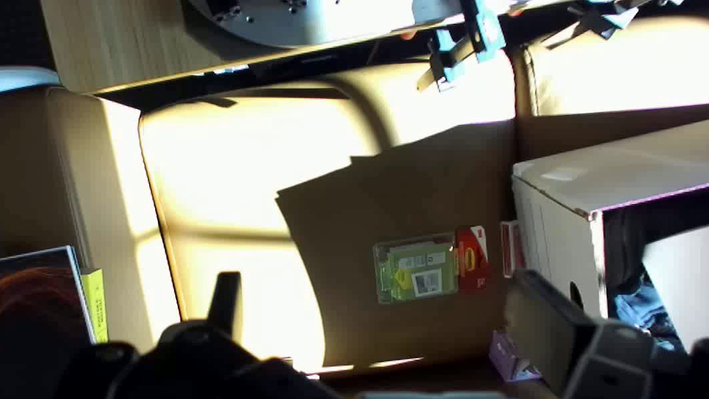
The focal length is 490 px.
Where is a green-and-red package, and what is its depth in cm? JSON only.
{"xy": [423, 268], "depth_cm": 74.2}
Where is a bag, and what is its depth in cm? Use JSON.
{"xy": [687, 280], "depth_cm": 53.5}
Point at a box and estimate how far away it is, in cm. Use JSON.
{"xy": [561, 247], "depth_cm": 58.1}
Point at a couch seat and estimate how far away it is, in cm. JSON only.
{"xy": [229, 160], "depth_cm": 74.3}
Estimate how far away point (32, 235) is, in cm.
56.1
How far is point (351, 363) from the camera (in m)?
0.81
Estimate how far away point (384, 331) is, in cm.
78.1
